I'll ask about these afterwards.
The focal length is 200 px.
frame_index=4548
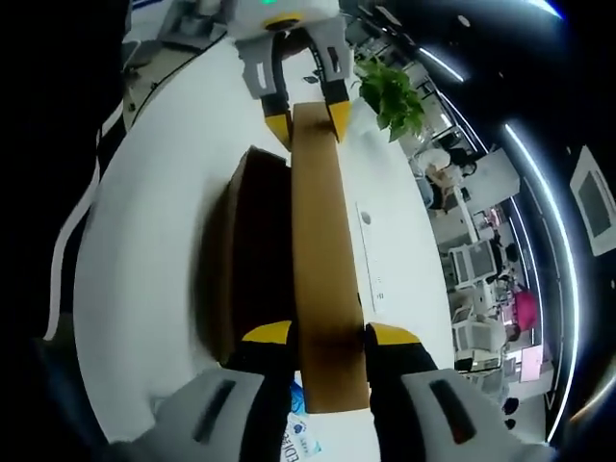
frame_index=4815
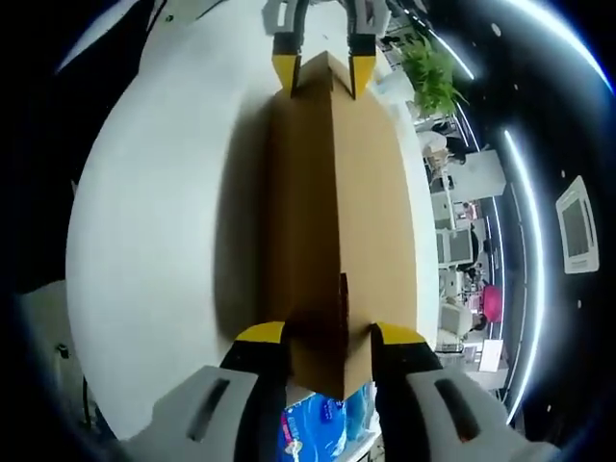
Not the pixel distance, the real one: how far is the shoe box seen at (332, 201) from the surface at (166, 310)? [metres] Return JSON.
{"result_m": 0.143}
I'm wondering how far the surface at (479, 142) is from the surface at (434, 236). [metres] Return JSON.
{"result_m": 4.516}
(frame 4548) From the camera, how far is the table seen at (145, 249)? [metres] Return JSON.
{"result_m": 0.204}
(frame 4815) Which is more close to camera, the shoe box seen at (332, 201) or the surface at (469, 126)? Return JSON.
{"result": "shoe box seen at (332, 201)"}
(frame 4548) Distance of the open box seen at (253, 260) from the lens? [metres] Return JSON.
{"result_m": 0.216}
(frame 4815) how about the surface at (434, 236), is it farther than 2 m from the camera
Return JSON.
{"result": false}
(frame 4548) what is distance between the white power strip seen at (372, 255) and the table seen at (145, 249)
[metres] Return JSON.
{"result_m": 0.495}
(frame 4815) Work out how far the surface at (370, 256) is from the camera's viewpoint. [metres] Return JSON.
{"result_m": 0.134}
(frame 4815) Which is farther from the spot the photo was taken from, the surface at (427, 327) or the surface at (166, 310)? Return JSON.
{"result": "surface at (427, 327)"}
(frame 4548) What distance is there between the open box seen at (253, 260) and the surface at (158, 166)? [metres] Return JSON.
{"result_m": 0.248}
